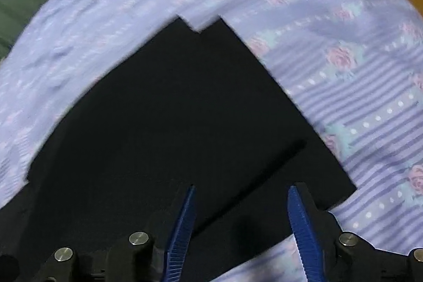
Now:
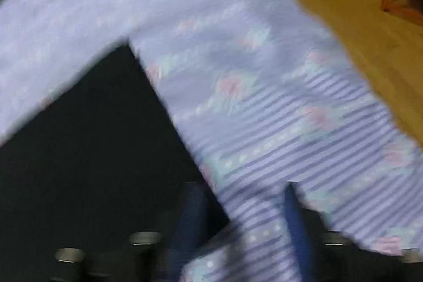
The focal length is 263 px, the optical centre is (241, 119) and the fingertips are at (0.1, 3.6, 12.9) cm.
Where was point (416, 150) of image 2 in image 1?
out of view
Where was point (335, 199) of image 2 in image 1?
out of view
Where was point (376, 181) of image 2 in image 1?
out of view
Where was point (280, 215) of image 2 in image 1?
[404, 180]
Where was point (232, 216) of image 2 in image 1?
[358, 183]
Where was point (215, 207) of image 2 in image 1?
[341, 175]
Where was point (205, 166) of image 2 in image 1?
[329, 135]
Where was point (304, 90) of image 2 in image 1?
[409, 60]
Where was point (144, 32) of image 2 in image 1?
[234, 8]
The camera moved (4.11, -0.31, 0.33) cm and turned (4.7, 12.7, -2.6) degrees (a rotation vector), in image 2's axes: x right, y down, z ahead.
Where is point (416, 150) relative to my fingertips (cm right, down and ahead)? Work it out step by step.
Same point in image 1: out of view, so can't triangulate
Depth ≈ 17.0 cm
Right of the camera ≈ 13.6 cm
Down from the camera ≈ 2.5 cm
Offset = (right, down, depth) - fingertips = (13.6, 2.5, 17.0) - (0.1, 3.6, 12.9) = (13.5, -1.1, 4.1) cm
Would closing now pinch that exact spot? no
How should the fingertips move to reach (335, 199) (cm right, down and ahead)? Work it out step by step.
Same point in image 1: out of view, so can't triangulate
Depth ≈ 14.3 cm
Right of the camera ≈ 5.6 cm
Down from the camera ≈ 4.7 cm
Offset = (right, down, depth) - fingertips = (5.6, 4.7, 14.3) - (0.1, 3.6, 12.9) = (5.5, 1.1, 1.4) cm
Would closing now pinch that exact spot? no
